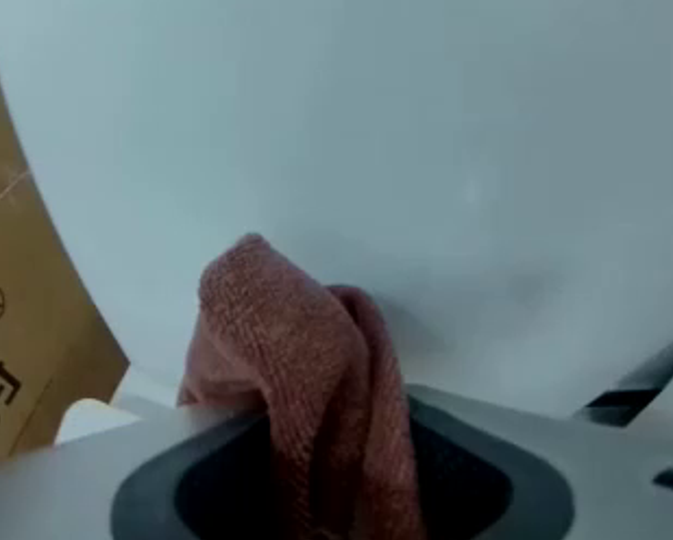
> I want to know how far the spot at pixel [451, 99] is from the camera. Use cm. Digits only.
7.3
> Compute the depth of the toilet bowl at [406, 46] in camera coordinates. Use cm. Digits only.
6.5
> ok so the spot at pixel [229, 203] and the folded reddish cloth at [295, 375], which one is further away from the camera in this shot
spot at pixel [229, 203]
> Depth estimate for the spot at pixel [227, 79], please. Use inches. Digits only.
3.0
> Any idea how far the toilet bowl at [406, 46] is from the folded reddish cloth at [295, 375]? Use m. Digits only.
0.085
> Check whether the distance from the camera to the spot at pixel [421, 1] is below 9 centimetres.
yes
